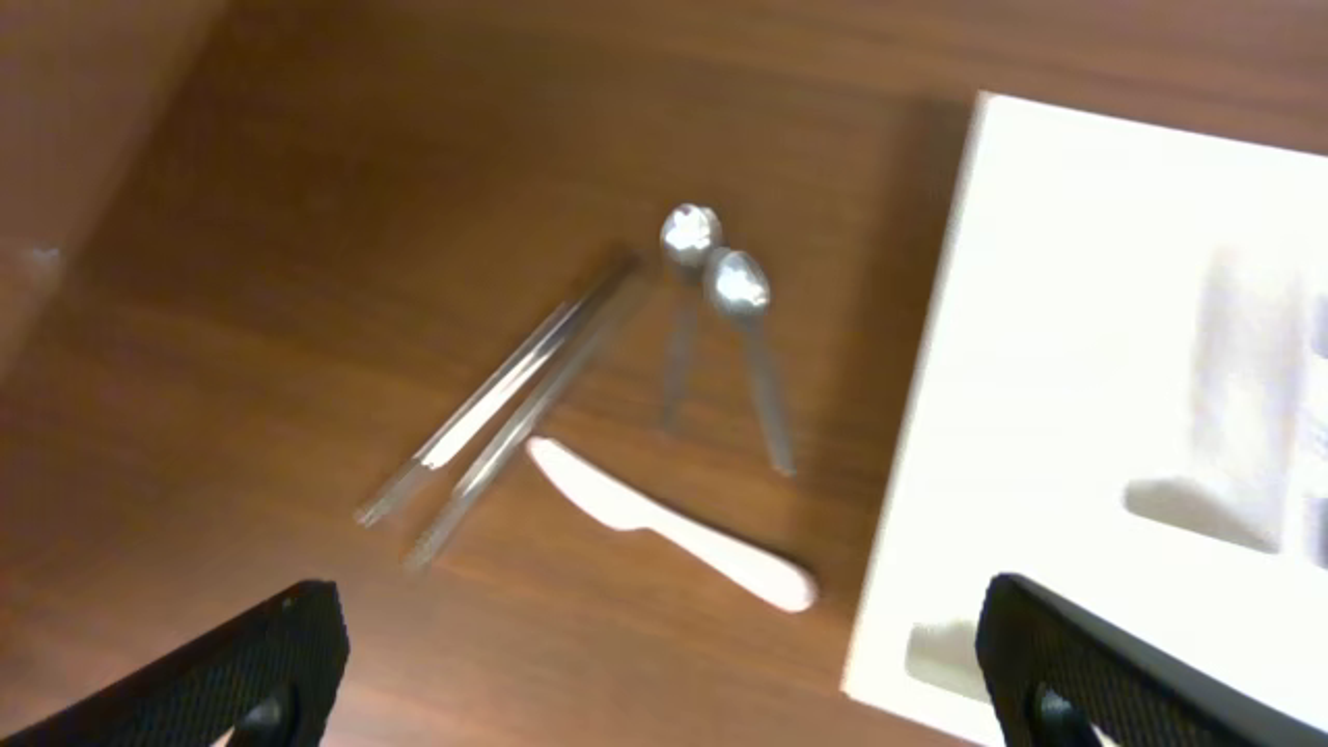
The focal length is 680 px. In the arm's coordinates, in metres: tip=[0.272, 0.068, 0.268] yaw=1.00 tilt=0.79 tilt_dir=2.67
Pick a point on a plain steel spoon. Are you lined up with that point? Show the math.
Plain steel spoon: pixel (694, 231)
Going straight down, the gripper lands at: (715, 609)
Error right in the picture ≈ -0.010 m
Error up in the picture ≈ 0.221 m
Picture right, in the arm's axes = (cos(yaw), sin(yaw)) = (cos(1.00), sin(1.00)) = (0.540, 0.841)
Picture up, in the arm's axes = (-sin(yaw), cos(yaw)) = (-0.841, 0.540)
Move = error right * picture right + error up * picture up = -0.010 * (0.540, 0.841) + 0.221 * (-0.841, 0.540) = (-0.191, 0.111) m
Goal = tip + move = (0.272, 0.068) + (-0.191, 0.111) = (0.081, 0.179) m
Length of the move = sqrt((-0.191)^2 + 0.111^2) = 0.221 m
Lined up (within 0.02 m)? 0.221 >= 0.02, so no
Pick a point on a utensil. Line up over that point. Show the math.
Utensil: pixel (602, 496)
Going straight down, the gripper lands at: (715, 609)
Error right in the picture ≈ -0.064 m
Error up in the picture ≈ 0.060 m
Picture right, in the arm's axes = (cos(yaw), sin(yaw)) = (cos(1.00), sin(1.00)) = (0.540, 0.841)
Picture up, in the arm's axes = (-sin(yaw), cos(yaw)) = (-0.841, 0.540)
Move = error right * picture right + error up * picture up = -0.064 * (0.540, 0.841) + 0.060 * (-0.841, 0.540) = (-0.085, -0.021) m
Goal = tip + move = (0.272, 0.068) + (-0.085, -0.021) = (0.187, 0.047) m
Length of the move = sqrt((-0.085)^2 + (-0.021)^2) = 0.088 m
Lined up before the move (within 0.02 m)? 0.088 >= 0.02, so no
